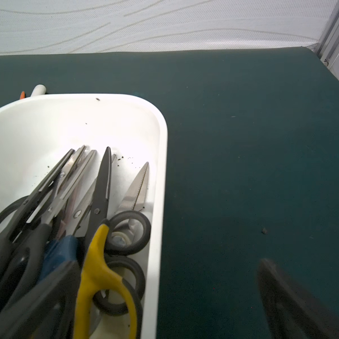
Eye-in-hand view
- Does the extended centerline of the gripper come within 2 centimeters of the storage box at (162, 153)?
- No.
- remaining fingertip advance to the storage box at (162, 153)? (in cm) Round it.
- It's 7 centimeters.
